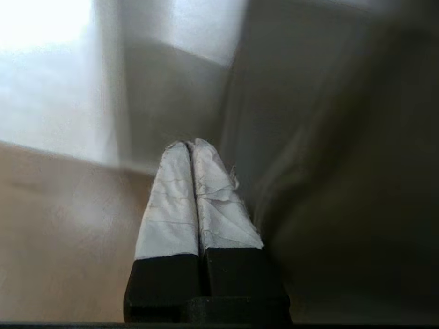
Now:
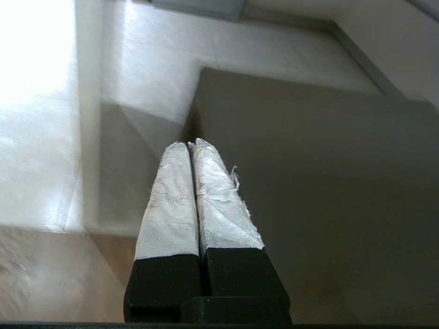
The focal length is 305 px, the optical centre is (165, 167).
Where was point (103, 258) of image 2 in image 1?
[133, 194]
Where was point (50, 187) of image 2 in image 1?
[92, 124]
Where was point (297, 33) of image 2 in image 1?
out of view
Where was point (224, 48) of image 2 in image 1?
out of view
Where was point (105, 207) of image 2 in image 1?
[141, 147]
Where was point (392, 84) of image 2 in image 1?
out of view
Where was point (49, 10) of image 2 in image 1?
out of view
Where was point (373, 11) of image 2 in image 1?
out of view
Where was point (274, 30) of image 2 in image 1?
out of view
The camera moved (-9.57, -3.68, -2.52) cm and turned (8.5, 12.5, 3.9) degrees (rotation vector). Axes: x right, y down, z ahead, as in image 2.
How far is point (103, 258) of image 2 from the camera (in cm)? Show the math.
In image 1: (133, 194)
Lens distortion: small
Without the rotation = (133, 194) rotated by (-8.5, -12.5, -3.9) degrees = (65, 248)
Disparity in x = 65 - 103 = -38 px
Pixels from centre = 65 - 165 = -100 px
Depth = (focal length × move right - pixels from centre × move ahead) / disparity = (305 × (-9.57) - (-100) × (-2.52)) / (-38) = (-2918.85 - 252) / (-38) = -3170.85 / (-38) = 83.4 cm
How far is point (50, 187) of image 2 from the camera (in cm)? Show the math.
In image 1: (92, 124)
Lens distortion: small
Without the rotation = (92, 124) rotated by (-8.5, -12.5, -3.9) degrees = (16, 176)
Disparity in x = 16 - 50 = -34 px
Pixels from centre = 16 - 165 = -149 px
Depth = (focal length × move right - pixels from centre × move ahead) / disparity = (305 × (-9.57) - (-149) × (-2.52)) / (-34) = (-2918.85 - 375.48) / (-34) = -3294.33 / (-34) = 96.9 cm
